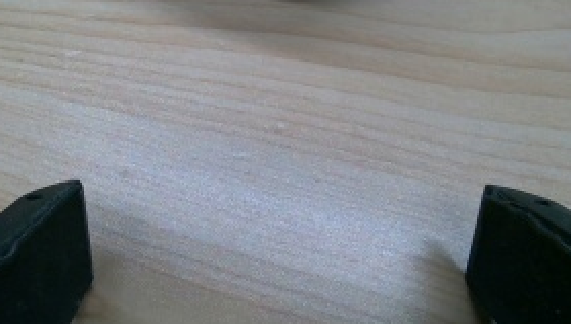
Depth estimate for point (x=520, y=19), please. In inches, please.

Looks like 5.8 in.

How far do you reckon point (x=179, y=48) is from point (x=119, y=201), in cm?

I'd say 5.1 cm.

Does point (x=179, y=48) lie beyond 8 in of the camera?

No.

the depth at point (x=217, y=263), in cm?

Roughly 9.9 cm from the viewpoint.

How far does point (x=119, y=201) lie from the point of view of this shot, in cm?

Approximately 10.4 cm.

